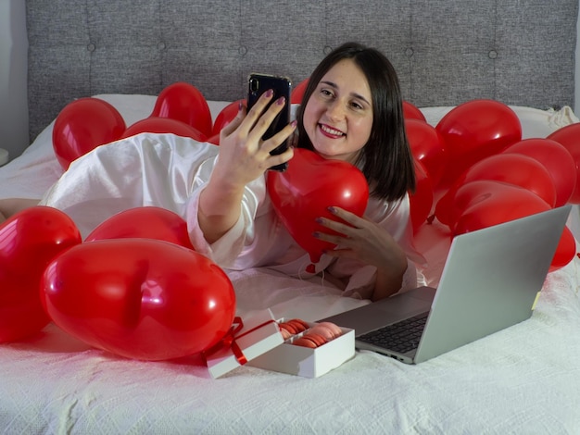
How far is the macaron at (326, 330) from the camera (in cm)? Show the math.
Edge pixels: (311, 324), (340, 335)
Physical size ≈ 4.7 cm
Size in pixels = √((340 − 311)² + (335 − 324)²) = 31 px
Focal length ≈ 740 px
Depth = focal length × physical size ÷ size in pixels = 740 × 4.7 ÷ 31 = 112.2 cm
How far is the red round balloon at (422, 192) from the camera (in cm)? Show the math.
Edge pixels: (415, 159), (415, 234)
Physical size ≈ 18.4 cm
Size in pixels = 234 − 159 = 75 px
Depth = focal length × physical size ÷ size in pixels = 740 × 18.4 ÷ 75 = 181.5 cm
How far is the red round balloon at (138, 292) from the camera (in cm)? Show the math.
Edge pixels: (41, 298), (236, 298)
Physical size ≈ 27.0 cm
Size in pixels = 236 − 41 = 195 px
Depth = focal length × physical size ÷ size in pixels = 740 × 27.0 ÷ 195 = 102.5 cm
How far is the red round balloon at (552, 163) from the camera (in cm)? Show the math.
Edge pixels: (515, 143), (569, 200)
Physical size ≈ 19.6 cm
Size in pixels = √((569 − 515)² + (200 − 143)²) = 79 px
Depth = focal length × physical size ÷ size in pixels = 740 × 19.6 ÷ 79 = 183.6 cm
